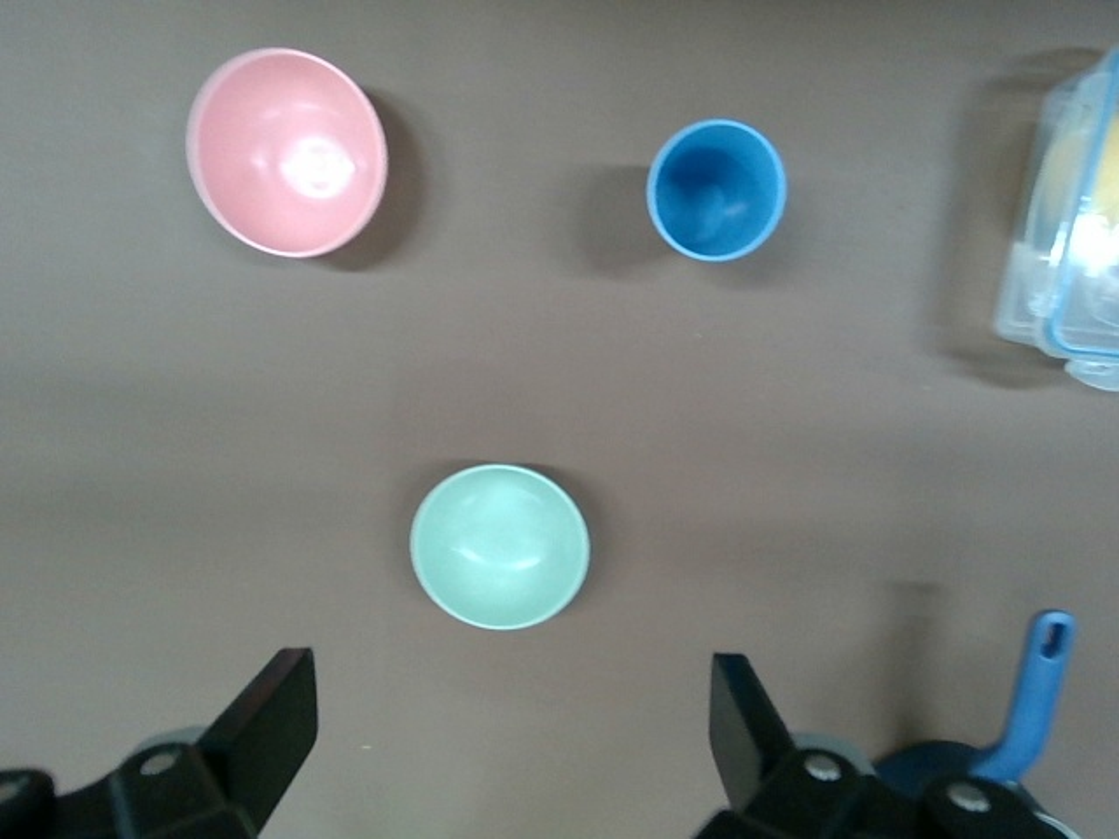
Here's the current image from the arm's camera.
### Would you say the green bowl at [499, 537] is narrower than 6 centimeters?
no

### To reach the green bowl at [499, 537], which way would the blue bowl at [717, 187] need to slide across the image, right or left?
left

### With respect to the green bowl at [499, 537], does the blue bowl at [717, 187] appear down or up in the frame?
up

